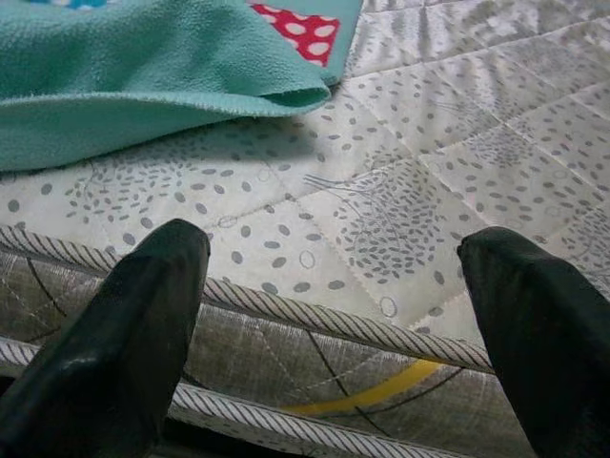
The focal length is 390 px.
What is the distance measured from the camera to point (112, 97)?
0.692 ft

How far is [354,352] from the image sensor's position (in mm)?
187

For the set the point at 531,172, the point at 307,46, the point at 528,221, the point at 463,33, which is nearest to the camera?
the point at 528,221

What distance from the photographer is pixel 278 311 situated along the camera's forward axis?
0.19 m

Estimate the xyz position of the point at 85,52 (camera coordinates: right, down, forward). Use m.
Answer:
(-0.124, -0.095, 0.214)

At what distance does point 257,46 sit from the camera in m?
0.25

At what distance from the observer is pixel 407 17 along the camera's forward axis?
42.6cm

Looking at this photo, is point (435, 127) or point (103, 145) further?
point (435, 127)

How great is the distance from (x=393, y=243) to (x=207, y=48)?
16.9cm

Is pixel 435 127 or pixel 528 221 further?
pixel 435 127

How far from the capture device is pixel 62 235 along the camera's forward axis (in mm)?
197

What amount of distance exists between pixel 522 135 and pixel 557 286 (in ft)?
0.96

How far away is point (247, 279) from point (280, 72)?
0.13 meters

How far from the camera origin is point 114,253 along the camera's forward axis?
0.20 metres

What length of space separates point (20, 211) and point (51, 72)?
78 mm

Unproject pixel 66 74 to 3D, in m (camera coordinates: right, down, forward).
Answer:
(-0.135, -0.083, 0.215)

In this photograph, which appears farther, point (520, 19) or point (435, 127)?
point (520, 19)

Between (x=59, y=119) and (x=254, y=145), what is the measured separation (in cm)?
11.1

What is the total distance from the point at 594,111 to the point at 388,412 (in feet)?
1.10

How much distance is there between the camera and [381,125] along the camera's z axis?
0.30 metres

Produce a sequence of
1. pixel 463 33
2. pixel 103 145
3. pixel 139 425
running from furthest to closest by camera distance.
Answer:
pixel 463 33
pixel 103 145
pixel 139 425

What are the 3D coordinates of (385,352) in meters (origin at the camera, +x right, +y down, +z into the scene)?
(0.038, 0.062, 0.187)

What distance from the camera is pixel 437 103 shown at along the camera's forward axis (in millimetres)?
328
